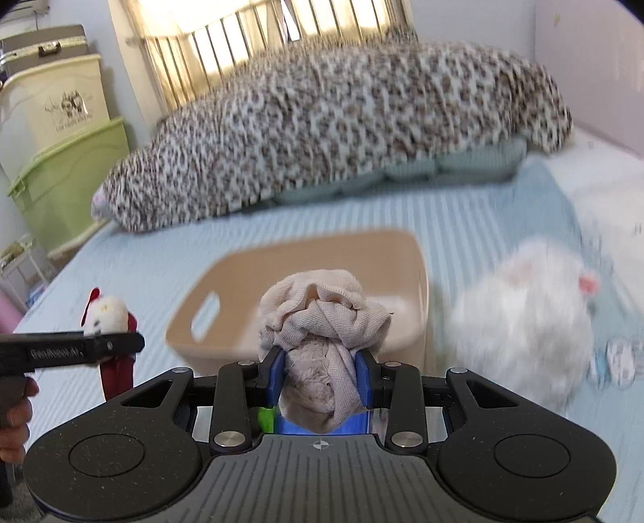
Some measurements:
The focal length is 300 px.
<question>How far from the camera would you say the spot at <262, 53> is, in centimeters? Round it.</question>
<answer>132 centimeters</answer>
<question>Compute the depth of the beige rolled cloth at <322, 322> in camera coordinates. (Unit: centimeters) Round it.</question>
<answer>12 centimeters</answer>
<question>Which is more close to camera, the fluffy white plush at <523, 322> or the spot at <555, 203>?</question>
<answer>the fluffy white plush at <523, 322></answer>
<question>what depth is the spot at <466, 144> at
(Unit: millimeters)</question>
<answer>565 millimeters</answer>
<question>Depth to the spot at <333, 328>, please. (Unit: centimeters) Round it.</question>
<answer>12 centimeters</answer>
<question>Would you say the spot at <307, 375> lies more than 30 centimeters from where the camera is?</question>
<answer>no</answer>
